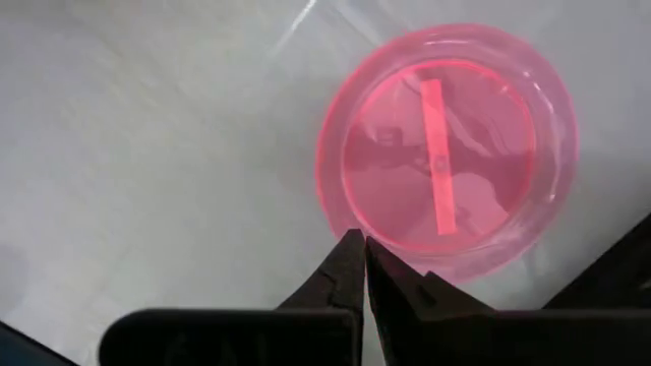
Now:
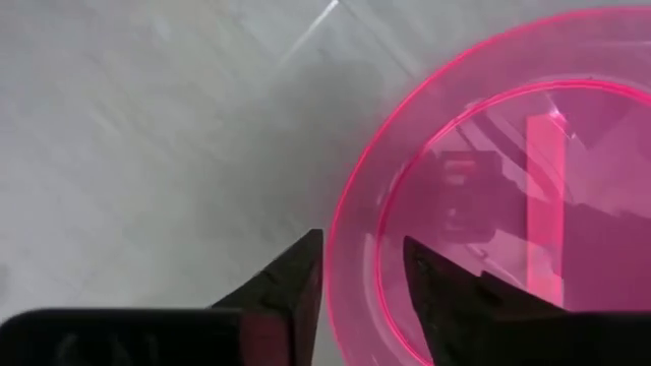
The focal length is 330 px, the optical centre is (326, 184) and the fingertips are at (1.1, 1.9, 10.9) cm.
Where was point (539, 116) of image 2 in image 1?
[427, 81]
